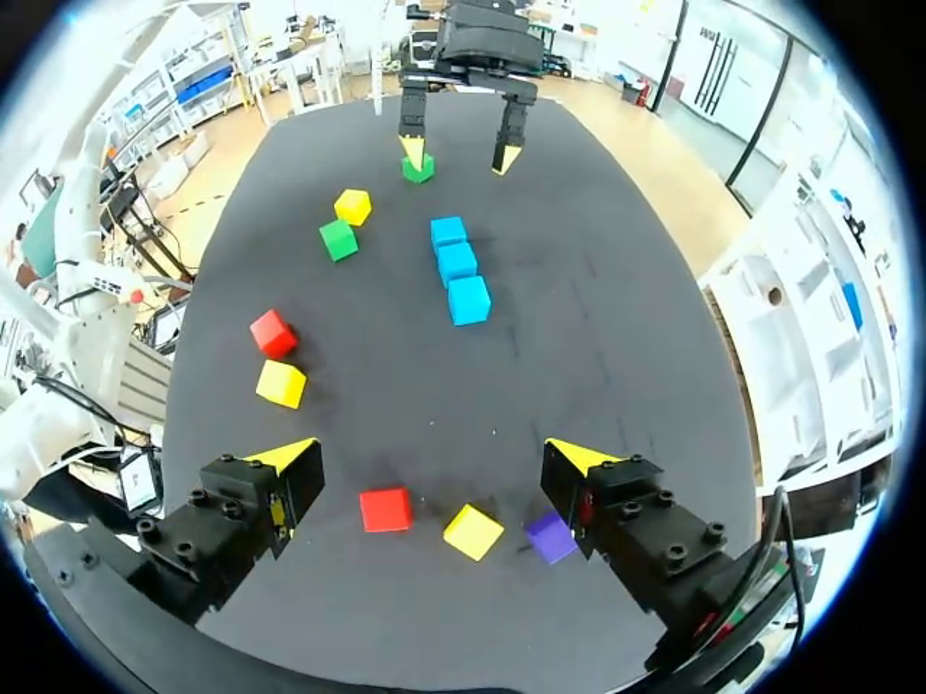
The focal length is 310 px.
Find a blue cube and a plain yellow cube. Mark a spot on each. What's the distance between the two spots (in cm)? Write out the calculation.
Blue cube: pixel (468, 295), depth ≈ 25.6 cm
Plain yellow cube: pixel (352, 208), depth ≈ 31.1 cm
Gap across the image ≈ 16.4 cm
Depth gap = 31.1 - 25.6 = 5.5 cm
Total distance = √(gap across the image² + depth gap²) = √(16.4² + 5.5²) = 17.3 cm
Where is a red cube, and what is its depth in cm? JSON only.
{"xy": [384, 506], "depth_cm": 18.2}
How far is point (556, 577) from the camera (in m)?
0.178
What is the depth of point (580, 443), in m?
0.228
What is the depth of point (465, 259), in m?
0.274
